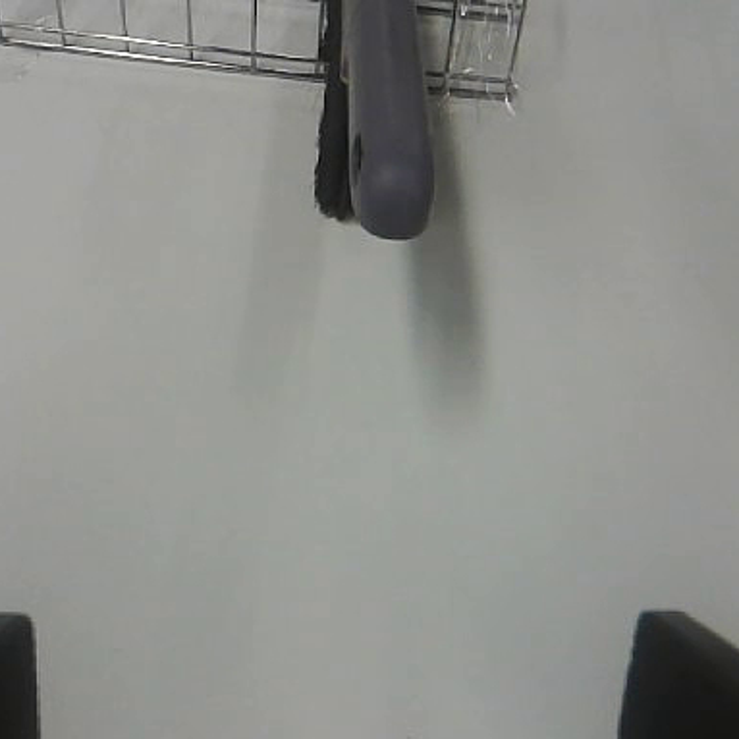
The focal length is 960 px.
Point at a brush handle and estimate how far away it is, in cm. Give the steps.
Location: (383, 72)
Edge pixels: (350, 120), (427, 116)
Size in pixels = √((427 - 350)² + (120 - 116)²) = 77 px
Actual size ≈ 2.6 cm
Distance from the camera = focal length × actual size / size in pixels = 960 × 2.6 / 77 = 32.4 cm
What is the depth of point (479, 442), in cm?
40.8
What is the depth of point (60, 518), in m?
0.38
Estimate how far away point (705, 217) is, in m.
0.50
